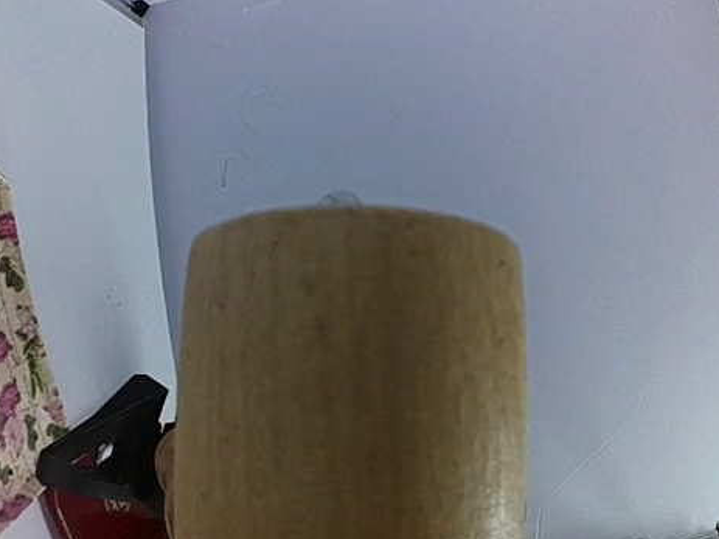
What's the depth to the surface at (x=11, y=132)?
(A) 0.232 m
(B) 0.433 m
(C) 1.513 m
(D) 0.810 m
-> (B)
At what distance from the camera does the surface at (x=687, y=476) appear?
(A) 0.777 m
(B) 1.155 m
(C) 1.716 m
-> (A)
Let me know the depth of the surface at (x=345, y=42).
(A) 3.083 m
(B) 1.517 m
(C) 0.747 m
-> (C)
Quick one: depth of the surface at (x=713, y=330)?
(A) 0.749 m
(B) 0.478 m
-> (A)
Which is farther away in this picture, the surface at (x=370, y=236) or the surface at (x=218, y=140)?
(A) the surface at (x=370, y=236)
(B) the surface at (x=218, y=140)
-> (B)
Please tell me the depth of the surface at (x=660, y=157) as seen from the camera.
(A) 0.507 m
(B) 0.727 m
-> (B)
